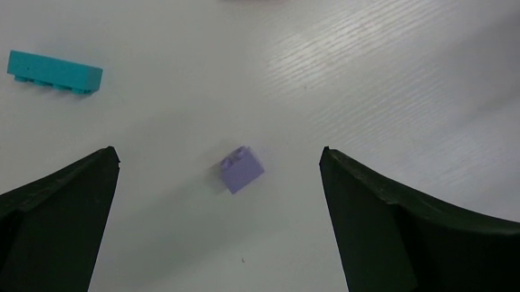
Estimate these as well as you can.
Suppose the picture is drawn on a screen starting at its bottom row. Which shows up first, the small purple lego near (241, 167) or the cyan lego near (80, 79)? the small purple lego
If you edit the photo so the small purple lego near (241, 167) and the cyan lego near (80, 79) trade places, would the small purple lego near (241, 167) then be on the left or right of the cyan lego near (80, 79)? left
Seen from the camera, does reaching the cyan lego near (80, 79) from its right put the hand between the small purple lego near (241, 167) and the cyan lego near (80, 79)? yes
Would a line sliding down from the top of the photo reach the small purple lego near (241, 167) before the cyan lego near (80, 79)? no
